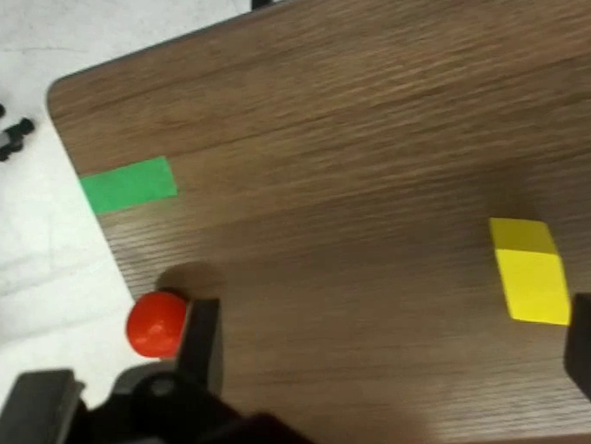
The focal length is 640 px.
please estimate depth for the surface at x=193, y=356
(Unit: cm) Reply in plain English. From the lens, the surface at x=193, y=356 is about 12.6 centimeters away.
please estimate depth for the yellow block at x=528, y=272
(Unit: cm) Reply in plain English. From the lens, the yellow block at x=528, y=272 is about 30.4 centimeters away.
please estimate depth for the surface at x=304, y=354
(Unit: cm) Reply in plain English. From the lens, the surface at x=304, y=354 is about 39.4 centimeters away.
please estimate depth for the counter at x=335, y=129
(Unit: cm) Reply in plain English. From the lens, the counter at x=335, y=129 is about 33.8 centimeters away.
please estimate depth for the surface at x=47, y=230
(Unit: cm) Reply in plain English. From the lens, the surface at x=47, y=230 is about 123.4 centimeters away.
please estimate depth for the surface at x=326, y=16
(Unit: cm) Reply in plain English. From the lens, the surface at x=326, y=16 is about 31.8 centimeters away.
